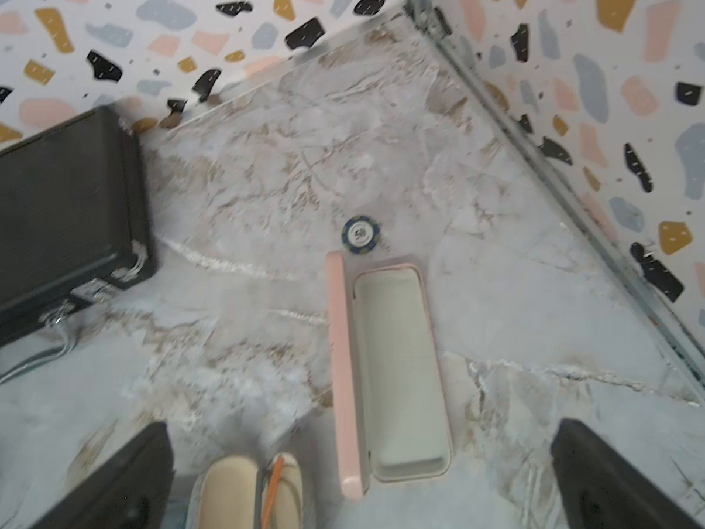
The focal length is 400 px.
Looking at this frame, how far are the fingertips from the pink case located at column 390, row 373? 10.6in
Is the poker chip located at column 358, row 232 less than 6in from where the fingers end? no
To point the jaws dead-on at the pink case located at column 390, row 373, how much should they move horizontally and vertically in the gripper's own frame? right by 0.8in; down by 7.2in
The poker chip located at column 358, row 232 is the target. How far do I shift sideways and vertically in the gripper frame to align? left by 0.5in; down by 4.3in
